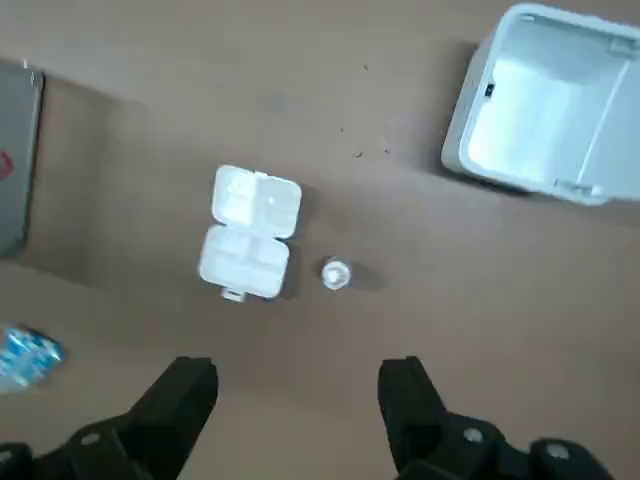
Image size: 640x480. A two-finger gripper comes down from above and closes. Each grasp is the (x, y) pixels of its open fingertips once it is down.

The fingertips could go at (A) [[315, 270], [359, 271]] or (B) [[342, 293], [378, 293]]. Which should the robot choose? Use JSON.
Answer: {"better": "A", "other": "misses"}

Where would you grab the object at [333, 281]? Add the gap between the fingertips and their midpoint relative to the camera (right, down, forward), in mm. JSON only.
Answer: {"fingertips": [[317, 265], [357, 275]], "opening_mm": 52, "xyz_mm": [18, 33, 490]}

